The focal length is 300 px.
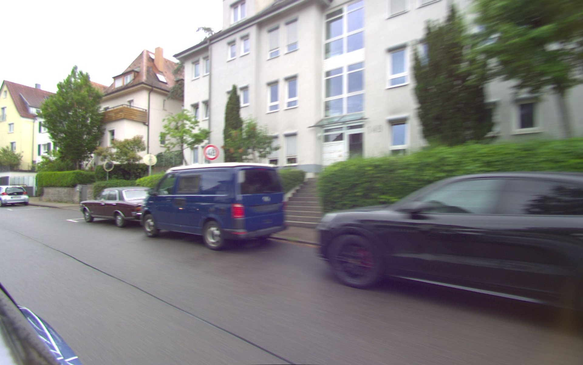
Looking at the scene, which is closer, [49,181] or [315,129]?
[315,129]

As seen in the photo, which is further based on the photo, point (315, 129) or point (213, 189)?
point (315, 129)

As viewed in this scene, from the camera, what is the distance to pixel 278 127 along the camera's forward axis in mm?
15542

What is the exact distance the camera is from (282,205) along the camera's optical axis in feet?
25.0

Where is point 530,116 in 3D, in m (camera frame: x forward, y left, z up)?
(9.25, -7.43, 1.92)

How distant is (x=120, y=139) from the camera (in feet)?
84.0

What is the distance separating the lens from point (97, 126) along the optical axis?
25939 mm

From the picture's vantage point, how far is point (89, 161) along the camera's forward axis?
30.7 metres

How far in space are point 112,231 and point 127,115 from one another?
18221 millimetres

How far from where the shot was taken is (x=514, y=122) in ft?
30.9

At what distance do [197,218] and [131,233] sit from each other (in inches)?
151

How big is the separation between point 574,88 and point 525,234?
856 cm

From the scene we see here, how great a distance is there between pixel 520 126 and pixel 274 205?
8.14 metres

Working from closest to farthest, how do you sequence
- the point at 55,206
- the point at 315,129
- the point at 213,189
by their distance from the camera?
the point at 213,189 → the point at 315,129 → the point at 55,206

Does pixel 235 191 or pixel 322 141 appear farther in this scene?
pixel 322 141

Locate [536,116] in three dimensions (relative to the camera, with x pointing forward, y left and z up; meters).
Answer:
(9.13, -7.53, 1.88)

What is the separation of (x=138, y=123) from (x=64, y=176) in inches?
270

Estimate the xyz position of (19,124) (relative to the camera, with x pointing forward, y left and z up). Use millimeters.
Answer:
(44283, 39039, 8067)

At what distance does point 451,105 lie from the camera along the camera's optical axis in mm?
7921

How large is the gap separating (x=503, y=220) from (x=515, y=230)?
25 cm

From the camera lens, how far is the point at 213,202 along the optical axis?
693 centimetres

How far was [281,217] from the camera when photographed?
7.53 metres

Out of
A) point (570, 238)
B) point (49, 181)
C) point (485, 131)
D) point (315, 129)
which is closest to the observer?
point (570, 238)
